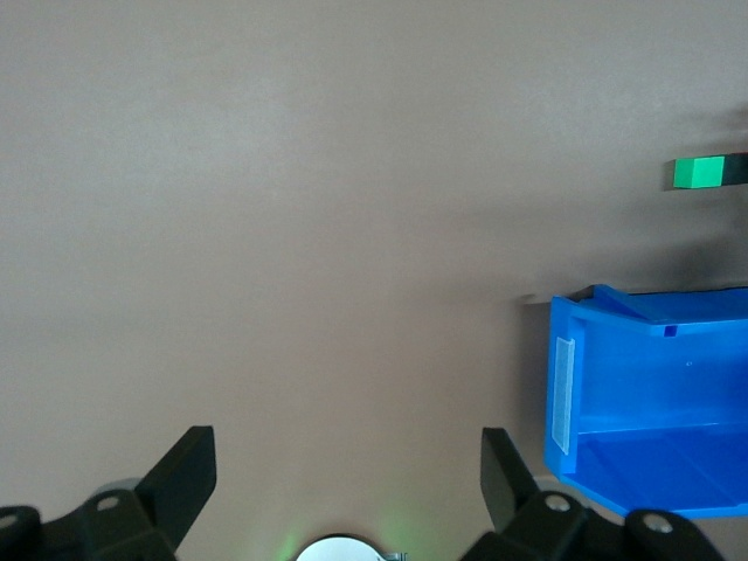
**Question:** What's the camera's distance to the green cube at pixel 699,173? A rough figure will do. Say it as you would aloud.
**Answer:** fifty-three centimetres

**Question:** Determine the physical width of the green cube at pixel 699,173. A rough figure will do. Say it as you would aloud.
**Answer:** three centimetres

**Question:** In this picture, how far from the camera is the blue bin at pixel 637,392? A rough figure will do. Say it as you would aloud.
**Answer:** sixty-three centimetres

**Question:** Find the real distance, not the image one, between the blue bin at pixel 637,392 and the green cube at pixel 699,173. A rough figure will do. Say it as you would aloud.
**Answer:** thirty centimetres

